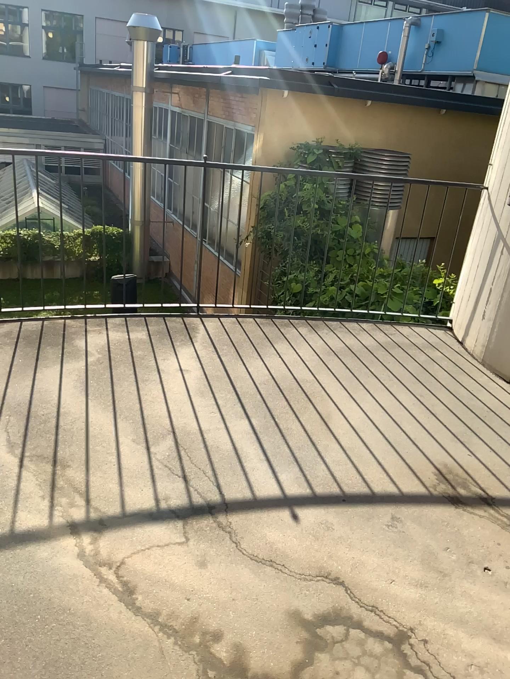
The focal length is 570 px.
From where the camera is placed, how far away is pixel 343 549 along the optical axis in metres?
2.04

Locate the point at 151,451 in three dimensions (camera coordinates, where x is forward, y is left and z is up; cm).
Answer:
(245, 45, -49)

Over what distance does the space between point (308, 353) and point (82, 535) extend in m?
1.94

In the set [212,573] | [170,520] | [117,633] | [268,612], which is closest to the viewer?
[117,633]

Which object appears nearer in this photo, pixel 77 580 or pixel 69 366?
pixel 77 580

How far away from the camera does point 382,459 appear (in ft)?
8.50

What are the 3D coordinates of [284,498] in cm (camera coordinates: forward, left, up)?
(226, -11, -64)

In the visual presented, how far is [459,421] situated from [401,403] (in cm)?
31

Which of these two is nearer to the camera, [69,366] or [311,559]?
[311,559]

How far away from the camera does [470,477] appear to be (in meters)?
2.53

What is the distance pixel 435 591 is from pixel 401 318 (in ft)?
8.65

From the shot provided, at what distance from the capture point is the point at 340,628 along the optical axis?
173 cm

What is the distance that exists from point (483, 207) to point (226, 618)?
3.13 meters

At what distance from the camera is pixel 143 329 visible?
12.0ft

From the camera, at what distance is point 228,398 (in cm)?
294

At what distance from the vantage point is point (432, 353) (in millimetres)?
3758

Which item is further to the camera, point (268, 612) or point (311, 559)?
point (311, 559)

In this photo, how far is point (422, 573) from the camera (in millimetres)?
1975

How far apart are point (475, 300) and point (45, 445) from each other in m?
2.78

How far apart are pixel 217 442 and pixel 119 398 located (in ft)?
1.95

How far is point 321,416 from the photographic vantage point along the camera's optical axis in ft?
9.44

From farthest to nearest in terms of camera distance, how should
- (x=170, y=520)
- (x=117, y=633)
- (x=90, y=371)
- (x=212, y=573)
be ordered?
(x=90, y=371), (x=170, y=520), (x=212, y=573), (x=117, y=633)

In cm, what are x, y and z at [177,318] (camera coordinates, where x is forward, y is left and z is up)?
(389, 54, 13)
